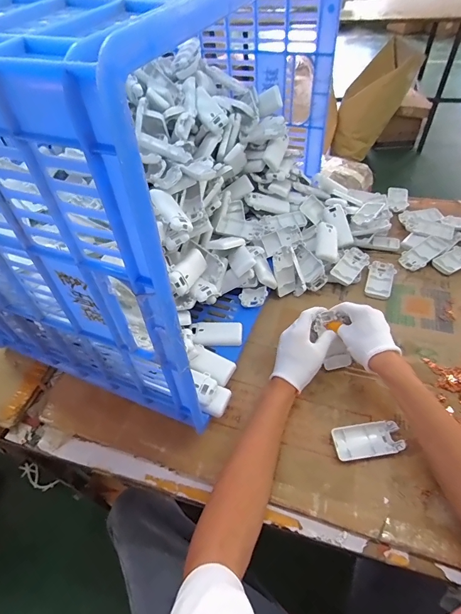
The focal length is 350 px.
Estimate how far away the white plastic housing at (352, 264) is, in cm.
70.6
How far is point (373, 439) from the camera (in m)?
0.499
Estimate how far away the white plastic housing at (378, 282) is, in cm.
69.5
